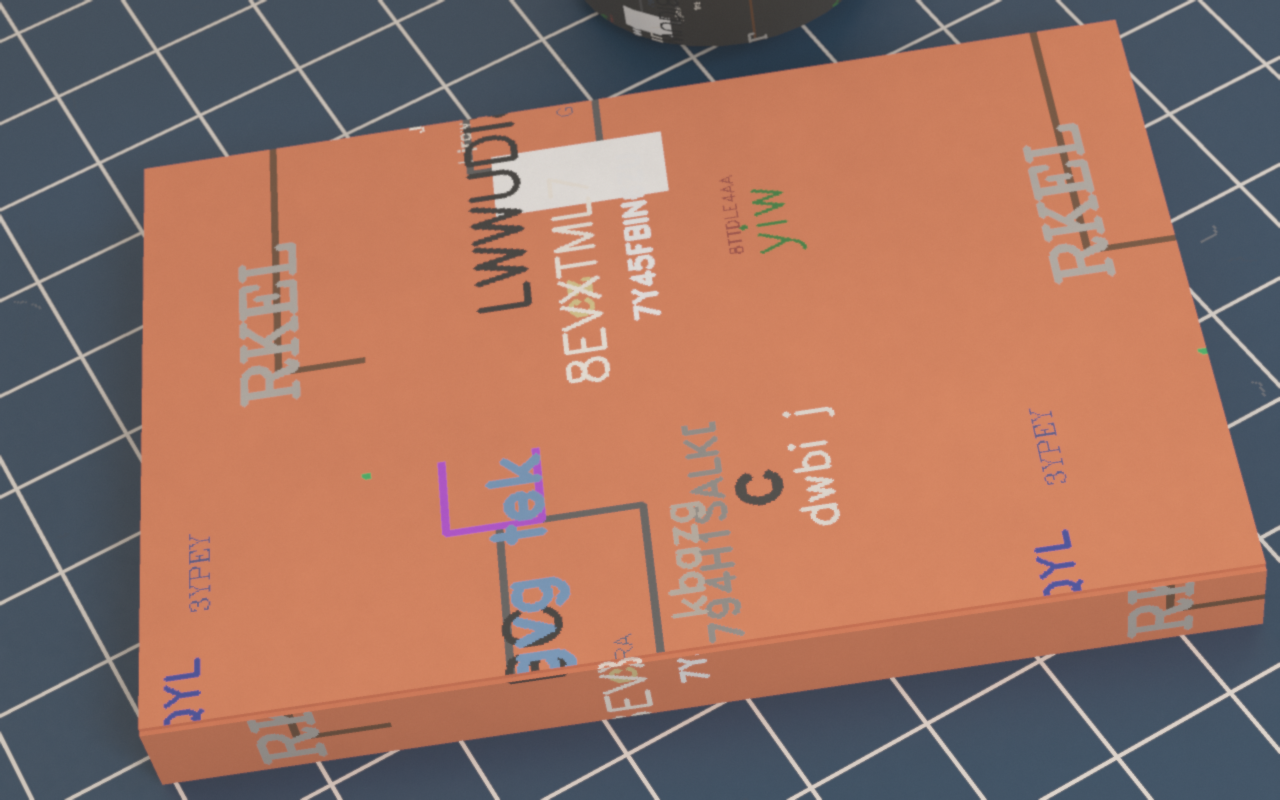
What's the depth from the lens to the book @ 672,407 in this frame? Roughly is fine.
I'd say 61 cm.
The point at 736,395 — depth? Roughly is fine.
61 cm from the camera.
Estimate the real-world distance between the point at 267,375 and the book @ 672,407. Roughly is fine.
Close to 9 cm.
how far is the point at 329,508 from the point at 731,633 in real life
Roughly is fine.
Roughly 9 cm.
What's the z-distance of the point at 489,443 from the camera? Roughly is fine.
61 cm, roughly.
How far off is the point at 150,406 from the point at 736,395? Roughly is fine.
Close to 12 cm.
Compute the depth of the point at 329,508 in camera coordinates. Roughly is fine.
60 cm from the camera.
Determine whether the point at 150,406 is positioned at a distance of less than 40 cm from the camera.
No
